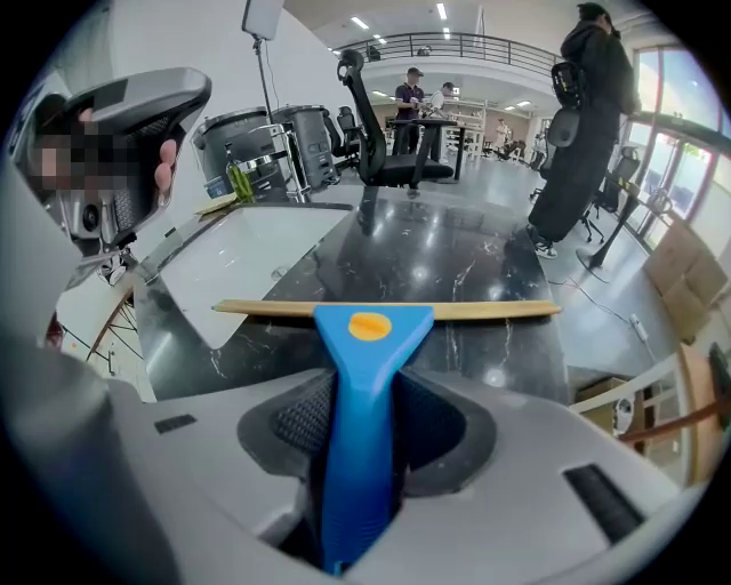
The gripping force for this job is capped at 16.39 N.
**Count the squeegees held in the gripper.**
one

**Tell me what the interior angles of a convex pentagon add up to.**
The interior angles of a convex pentagon add up to 540 degrees.

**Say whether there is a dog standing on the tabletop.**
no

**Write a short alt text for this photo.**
A gripper holds a blue-handled squeegee over a dark marbled table in a bright, open room.

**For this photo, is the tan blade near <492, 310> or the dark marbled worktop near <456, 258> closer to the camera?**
The tan blade

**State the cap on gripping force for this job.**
16.39 N

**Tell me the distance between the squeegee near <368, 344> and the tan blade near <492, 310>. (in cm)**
10.2 cm

